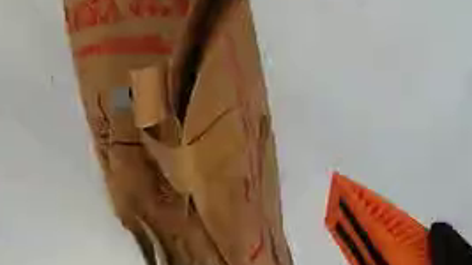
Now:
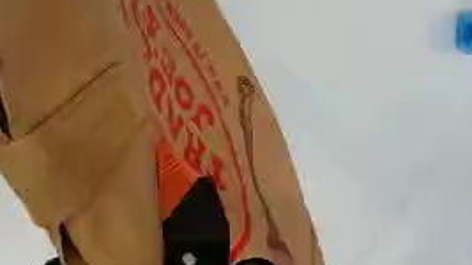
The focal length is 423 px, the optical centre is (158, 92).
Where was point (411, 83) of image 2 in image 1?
[448, 133]
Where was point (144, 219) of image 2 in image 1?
moved
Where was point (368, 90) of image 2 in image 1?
[404, 138]
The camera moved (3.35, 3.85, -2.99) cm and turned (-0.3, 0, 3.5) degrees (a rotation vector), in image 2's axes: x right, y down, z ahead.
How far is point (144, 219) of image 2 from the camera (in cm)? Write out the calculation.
Same point in image 1: it moved, so can't triangulate
Estimated depth ≈ 11.8 cm
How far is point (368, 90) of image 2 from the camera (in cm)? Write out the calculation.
Same point in image 1: (404, 138)
Lens distortion: small
Without the rotation = (404, 138) rotated by (0.3, 0, -3.5) degrees = (406, 121)
Disparity in x = 406 - 368 = 38 px
Pixels from centre = 406 - 158 = 248 px
Depth = (focal length * move right - pixels from centre * move ahead) / disparity = (423 * 3.35 - 248 * (-2.99)) / 38 = (1417.05 - (-741.52)) / 38 = 2158.57 / 38 = 56.8 cm
